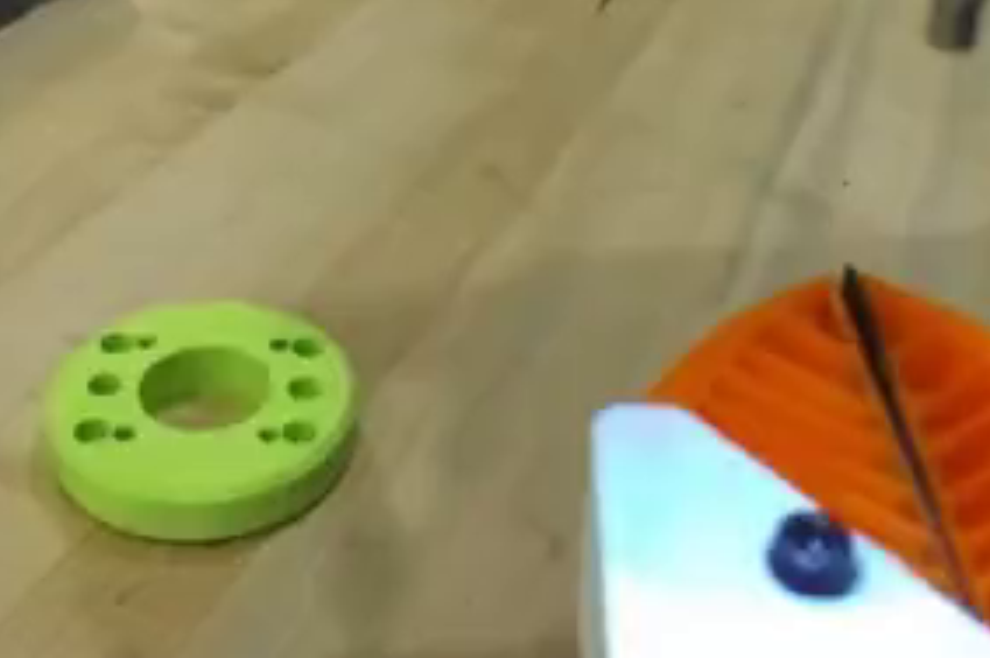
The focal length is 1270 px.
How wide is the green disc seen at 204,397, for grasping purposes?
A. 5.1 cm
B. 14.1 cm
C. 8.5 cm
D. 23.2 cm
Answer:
C.
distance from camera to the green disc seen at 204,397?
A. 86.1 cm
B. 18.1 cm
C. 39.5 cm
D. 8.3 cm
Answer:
C.
